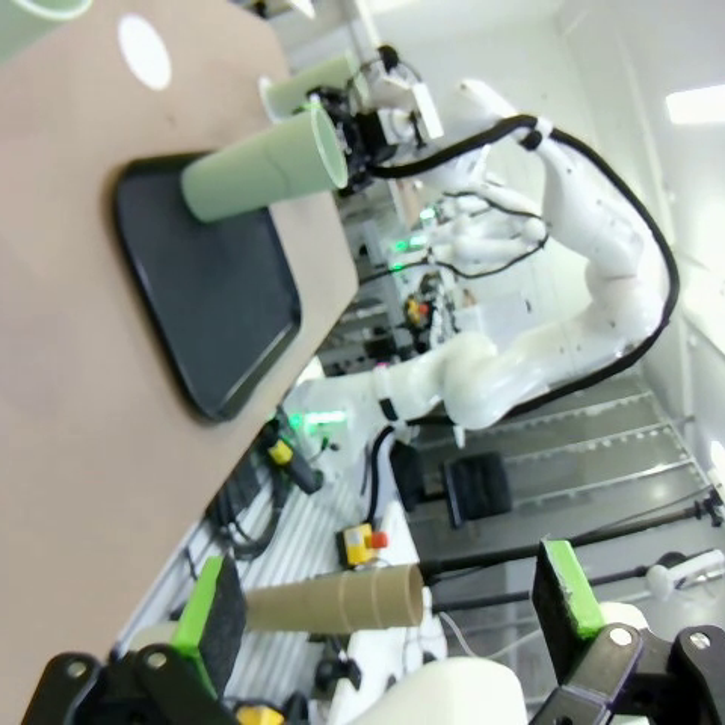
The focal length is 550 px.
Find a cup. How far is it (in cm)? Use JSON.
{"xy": [292, 159], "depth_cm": 49.7}
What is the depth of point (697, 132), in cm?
295.3
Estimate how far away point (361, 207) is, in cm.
315.0
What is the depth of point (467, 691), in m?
0.35
